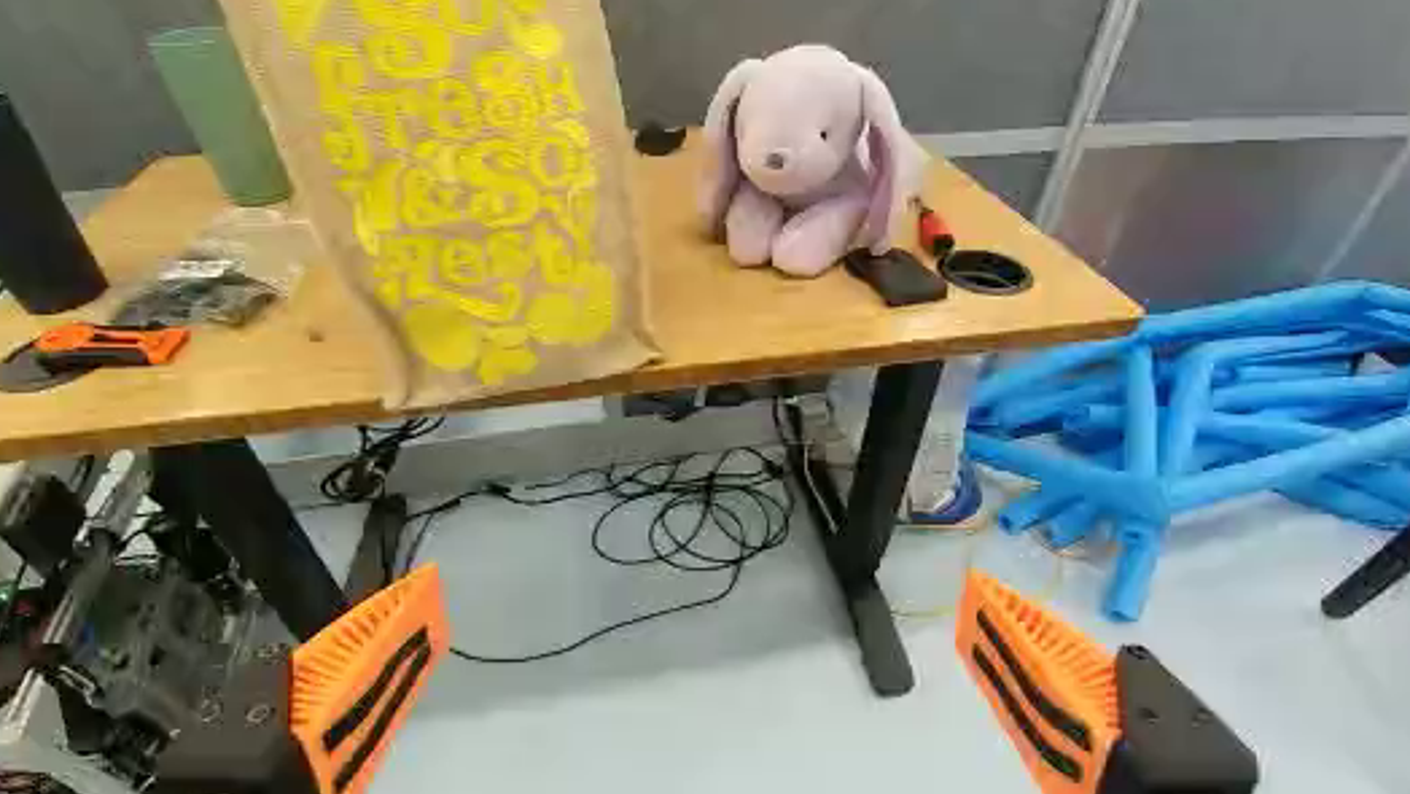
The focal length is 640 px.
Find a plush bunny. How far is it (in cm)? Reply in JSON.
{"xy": [805, 162], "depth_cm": 56.0}
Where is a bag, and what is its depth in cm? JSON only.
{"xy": [461, 106], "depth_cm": 38.3}
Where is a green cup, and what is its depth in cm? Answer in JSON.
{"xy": [224, 111], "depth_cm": 68.0}
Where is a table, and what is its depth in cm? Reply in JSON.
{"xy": [800, 337], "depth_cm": 55.4}
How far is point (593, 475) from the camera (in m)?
1.430
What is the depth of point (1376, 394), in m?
1.336
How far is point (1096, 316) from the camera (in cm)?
59.0
